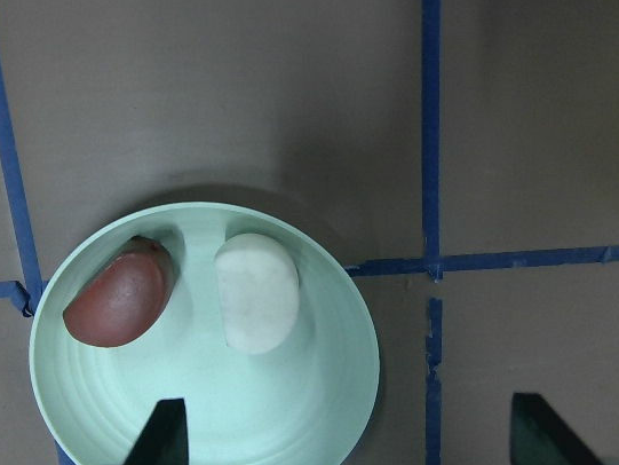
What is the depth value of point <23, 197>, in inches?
11.8in

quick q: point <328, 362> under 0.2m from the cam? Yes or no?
no

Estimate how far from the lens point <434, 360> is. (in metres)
0.333m

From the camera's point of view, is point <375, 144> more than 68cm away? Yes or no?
no

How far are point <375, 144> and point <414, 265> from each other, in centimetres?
7.6cm

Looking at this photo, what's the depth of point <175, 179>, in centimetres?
29.9cm

